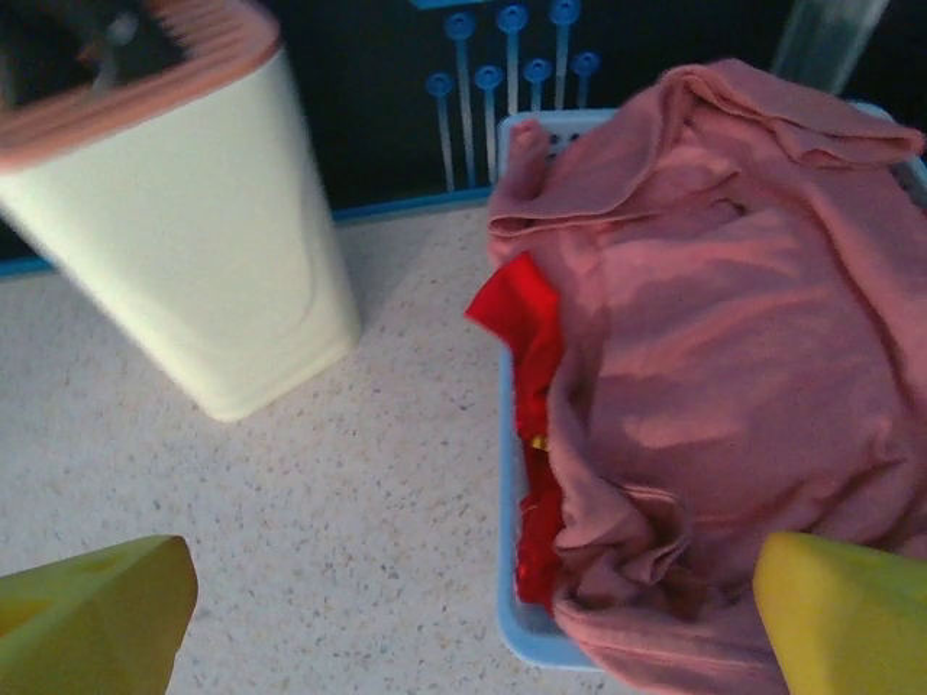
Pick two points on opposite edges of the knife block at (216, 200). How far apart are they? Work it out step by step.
Physical span ≈ 12.5 cm
Endpoints: (91, 297), (307, 132)
Apparent span = √((307 − 91)² + (297 − 132)²) = 272 px
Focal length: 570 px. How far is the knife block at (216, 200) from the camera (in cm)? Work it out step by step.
Distance = focal length × physical span / apparent span = 570 × 12.5 / 272 = 26.2 cm
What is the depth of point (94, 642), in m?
0.071
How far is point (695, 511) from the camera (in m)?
0.234
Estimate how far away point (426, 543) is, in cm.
30.7
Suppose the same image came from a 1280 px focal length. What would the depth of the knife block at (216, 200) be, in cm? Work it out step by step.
Distance = focal length × physical span / apparent span = 1280 × 12.5 / 272 = 58.8 cm
